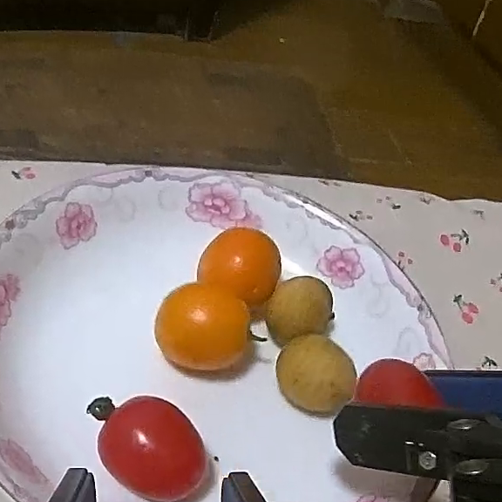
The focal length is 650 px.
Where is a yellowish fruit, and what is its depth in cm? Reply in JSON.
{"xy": [317, 376], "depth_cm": 22.7}
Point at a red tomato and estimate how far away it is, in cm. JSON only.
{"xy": [147, 440], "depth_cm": 19.7}
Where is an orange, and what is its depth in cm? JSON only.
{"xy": [240, 259], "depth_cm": 24.8}
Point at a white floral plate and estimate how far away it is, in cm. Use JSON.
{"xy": [50, 322], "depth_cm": 24.8}
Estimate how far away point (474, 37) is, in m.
0.967
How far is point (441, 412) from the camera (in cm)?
15.6
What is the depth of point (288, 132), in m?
0.396
